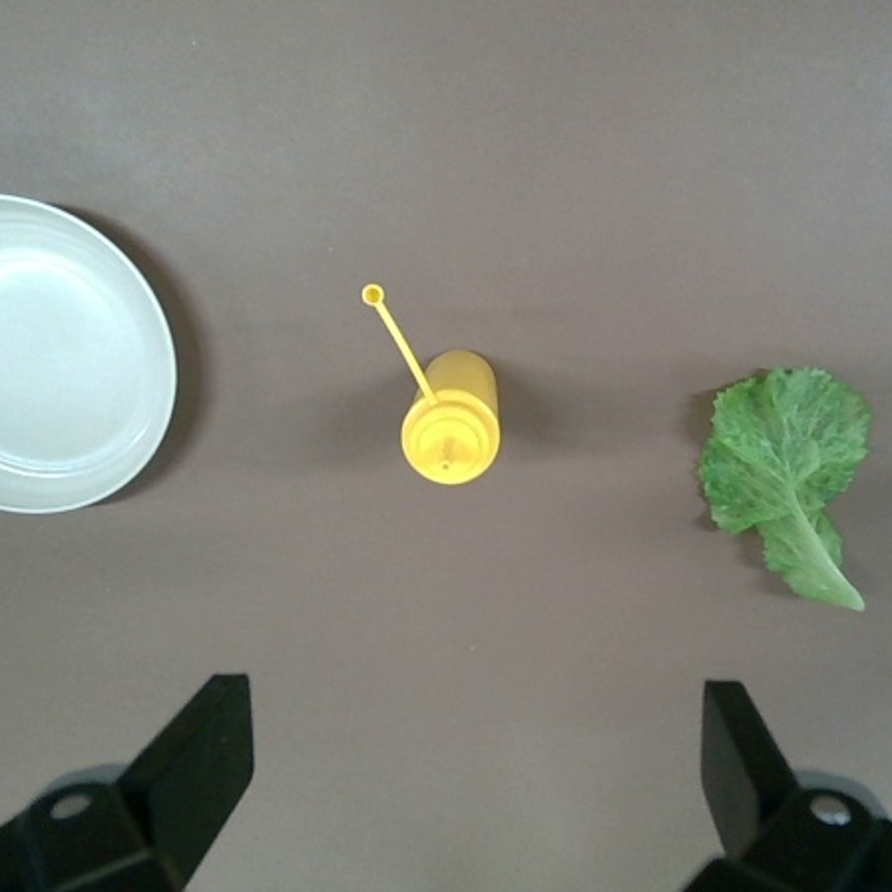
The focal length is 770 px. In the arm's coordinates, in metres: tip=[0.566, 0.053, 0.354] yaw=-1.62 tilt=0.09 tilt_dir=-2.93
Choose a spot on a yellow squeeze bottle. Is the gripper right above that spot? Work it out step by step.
Yellow squeeze bottle: at (452, 419)
Going straight down, the gripper lands at: (497, 454)
Offset right in the picture ~ -0.020 m
Offset up in the picture ~ 0.018 m
Picture right, in the arm's axes = (cos(yaw), sin(yaw)) = (cos(-1.62), sin(-1.62)) = (-0.049, -0.999)
Picture up, in the arm's axes = (-sin(yaw), cos(yaw)) = (0.999, -0.049)
Move = offset right * picture right + offset up * picture up = -0.020 * (-0.049, -0.999) + 0.018 * (0.999, -0.049) = (0.019, 0.019) m
Target = tip + move = (0.566, 0.053) + (0.019, 0.019) = (0.585, 0.072) m
Length of the move = sqrt(0.019**2 + 0.019**2) = 0.027 m
Lined up (within 0.02 m)? 0.027 >= 0.02, so no
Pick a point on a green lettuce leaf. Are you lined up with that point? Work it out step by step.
Green lettuce leaf: at (783, 452)
Going straight down, the gripper lands at: (497, 454)
Offset right in the picture ~ 0.185 m
Offset up in the picture ~ -0.036 m
Picture right, in the arm's axes = (cos(yaw), sin(yaw)) = (cos(-1.62), sin(-1.62)) = (-0.049, -0.999)
Picture up, in the arm's axes = (-sin(yaw), cos(yaw)) = (0.999, -0.049)
Move = offset right * picture right + offset up * picture up = 0.185 * (-0.049, -0.999) + (-0.036) * (0.999, -0.049) = (-0.045, -0.183) m
Target = tip + move = (0.566, 0.053) + (-0.045, -0.183) = (0.521, -0.130) m
Length of the move = sqrt((-0.045)**2 + (-0.183)**2) = 0.188 m
Lined up (within 0.02 m)? 0.188 >= 0.02, so no
